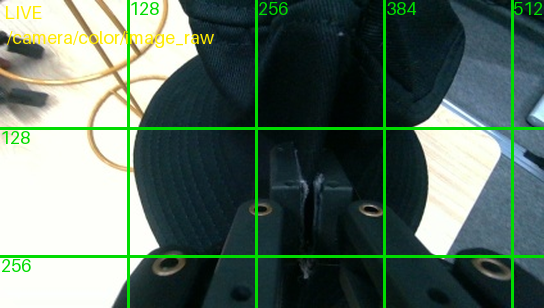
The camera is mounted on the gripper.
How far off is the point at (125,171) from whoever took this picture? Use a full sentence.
The distance from the camera to the point at (125,171) is 37.2cm.
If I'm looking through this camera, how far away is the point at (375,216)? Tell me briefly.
The point at (375,216) lies at roughly 7.0cm from the camera.
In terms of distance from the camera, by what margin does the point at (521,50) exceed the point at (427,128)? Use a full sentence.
The distance from the camera to the point at (521,50) exceeds that to the point at (427,128) by 99.4cm.
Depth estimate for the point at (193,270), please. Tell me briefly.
The depth of the point at (193,270) is 5.6cm.
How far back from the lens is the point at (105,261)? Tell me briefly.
The point at (105,261) appears at a camera distance of 32.5cm.
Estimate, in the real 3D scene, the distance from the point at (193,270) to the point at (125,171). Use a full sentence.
As the crow flies, the point at (193,270) to the point at (125,171) is 36.4cm.
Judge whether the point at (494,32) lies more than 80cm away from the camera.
yep
